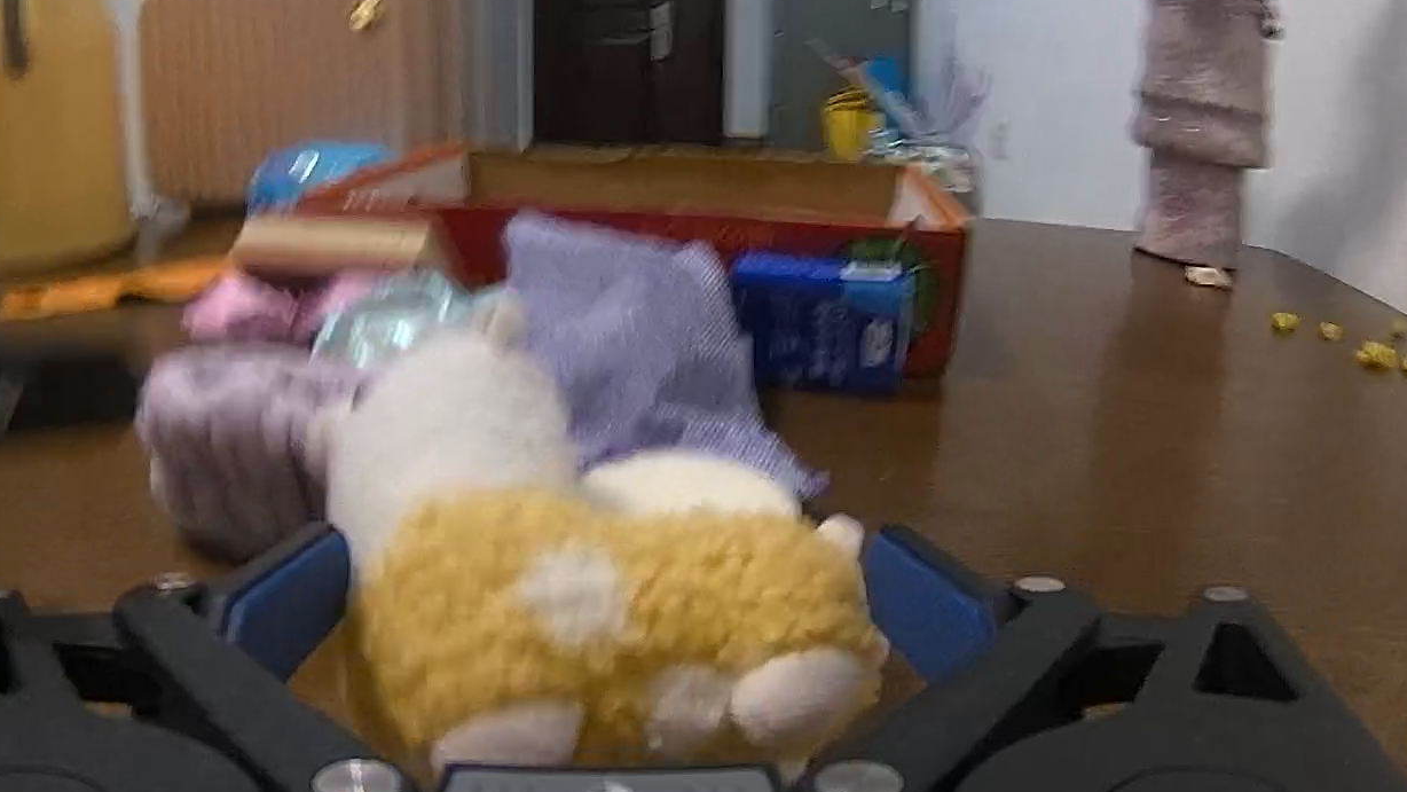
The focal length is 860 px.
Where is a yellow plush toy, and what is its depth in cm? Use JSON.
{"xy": [524, 620], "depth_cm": 12.9}
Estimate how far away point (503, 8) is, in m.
4.496
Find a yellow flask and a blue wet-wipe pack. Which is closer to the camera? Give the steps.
Yellow flask: pixel (46, 46), depth ≈ 52.2 cm
Blue wet-wipe pack: pixel (823, 320), depth ≈ 34.5 cm
Compare the depths: 34.5 < 52.2
Closer: blue wet-wipe pack
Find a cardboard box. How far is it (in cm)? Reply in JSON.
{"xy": [796, 222], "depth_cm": 36.0}
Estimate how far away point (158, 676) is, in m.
0.072
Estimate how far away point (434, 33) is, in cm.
71.1
